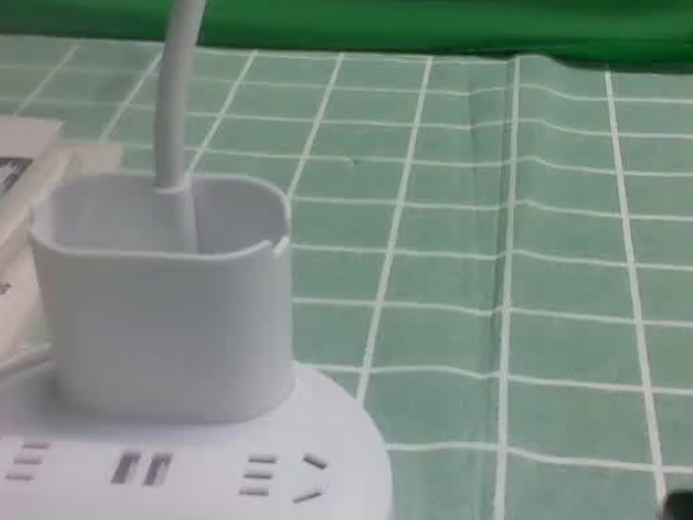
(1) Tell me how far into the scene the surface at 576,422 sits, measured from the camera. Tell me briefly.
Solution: Estimated at 15.2 inches.
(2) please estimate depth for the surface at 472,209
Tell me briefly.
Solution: 19.9 inches.
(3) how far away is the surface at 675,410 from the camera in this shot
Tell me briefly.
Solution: Somewhere near 15.3 inches.
